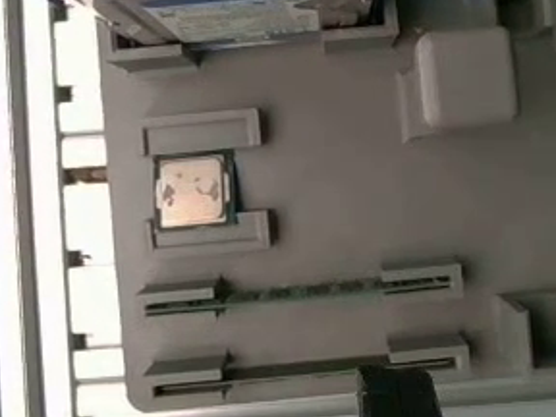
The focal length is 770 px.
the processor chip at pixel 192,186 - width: 0.035 m
